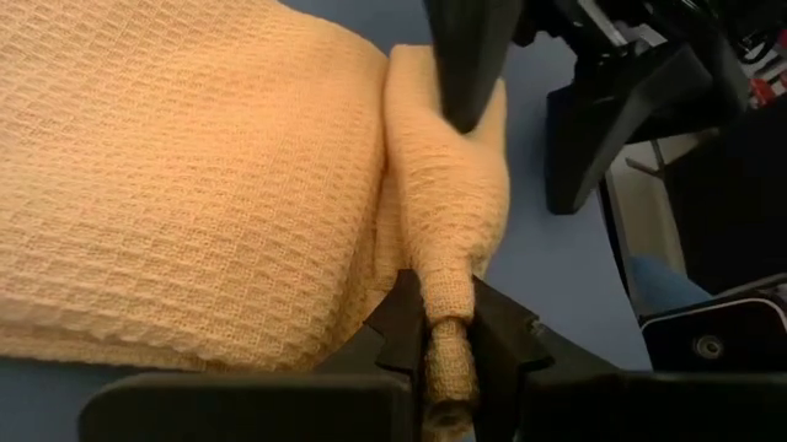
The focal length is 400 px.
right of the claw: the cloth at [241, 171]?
no

